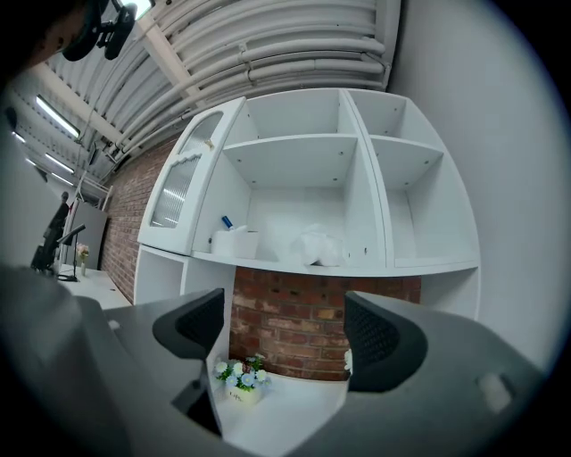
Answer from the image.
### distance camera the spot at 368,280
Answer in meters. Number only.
0.450

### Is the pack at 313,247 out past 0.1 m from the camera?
Yes

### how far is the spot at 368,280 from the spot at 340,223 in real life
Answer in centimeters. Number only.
25.3

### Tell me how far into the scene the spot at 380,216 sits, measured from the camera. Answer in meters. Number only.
0.217

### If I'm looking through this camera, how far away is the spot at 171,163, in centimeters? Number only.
38.7

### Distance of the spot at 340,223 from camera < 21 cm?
No

